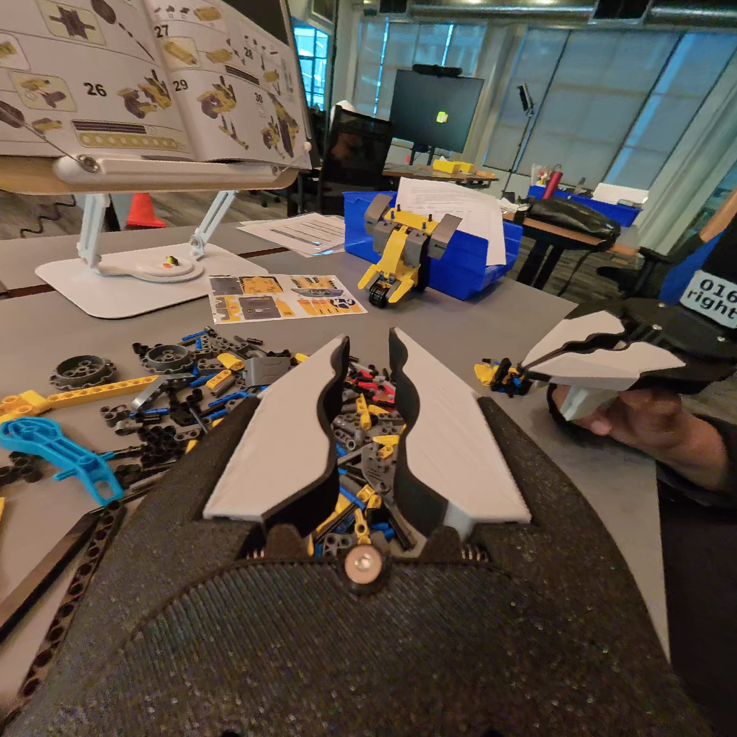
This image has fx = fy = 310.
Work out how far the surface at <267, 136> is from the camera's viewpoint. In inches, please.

Around 13.9 in

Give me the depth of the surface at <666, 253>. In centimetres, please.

Around 491.1 cm

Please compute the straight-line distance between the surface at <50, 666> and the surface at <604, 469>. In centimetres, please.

Around 36.6 cm

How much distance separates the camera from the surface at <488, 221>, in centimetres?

Around 61.3 cm

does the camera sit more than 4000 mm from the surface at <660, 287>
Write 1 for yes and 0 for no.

0

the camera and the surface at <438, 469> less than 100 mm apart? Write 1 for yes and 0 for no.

1

